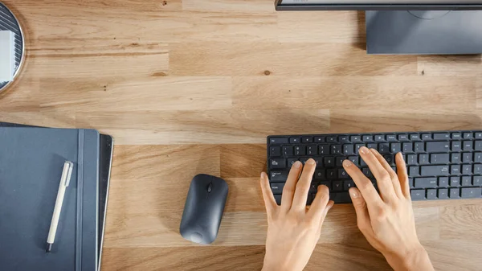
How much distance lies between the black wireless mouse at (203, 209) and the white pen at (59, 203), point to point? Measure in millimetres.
About 219 millimetres
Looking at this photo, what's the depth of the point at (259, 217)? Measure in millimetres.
About 942 millimetres
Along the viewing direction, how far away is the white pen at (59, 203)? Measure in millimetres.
About 824 millimetres
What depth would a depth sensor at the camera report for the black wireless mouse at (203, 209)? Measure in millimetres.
About 901 millimetres
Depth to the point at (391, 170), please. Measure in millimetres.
About 913 millimetres
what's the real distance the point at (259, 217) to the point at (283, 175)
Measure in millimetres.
About 84 millimetres
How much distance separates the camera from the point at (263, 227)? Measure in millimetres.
About 940 millimetres
